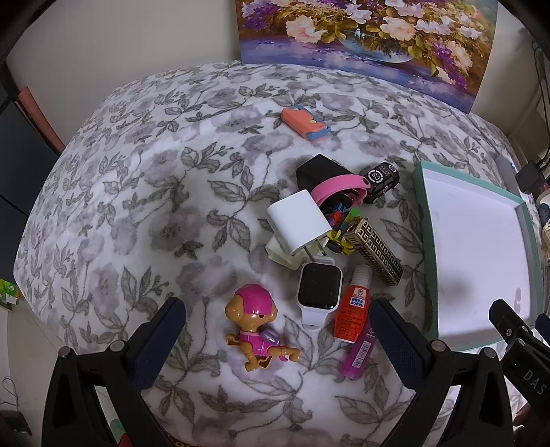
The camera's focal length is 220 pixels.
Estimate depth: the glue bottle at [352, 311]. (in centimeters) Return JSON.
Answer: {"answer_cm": 17.4}
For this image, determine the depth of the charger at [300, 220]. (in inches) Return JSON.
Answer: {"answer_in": 7.0}
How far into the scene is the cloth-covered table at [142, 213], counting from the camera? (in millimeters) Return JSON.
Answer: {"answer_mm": 255}
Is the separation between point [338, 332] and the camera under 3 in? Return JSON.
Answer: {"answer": false}
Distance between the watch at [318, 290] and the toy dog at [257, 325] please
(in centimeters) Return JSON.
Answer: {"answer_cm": 6.1}
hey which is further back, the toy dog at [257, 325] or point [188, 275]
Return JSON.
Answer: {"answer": "point [188, 275]"}
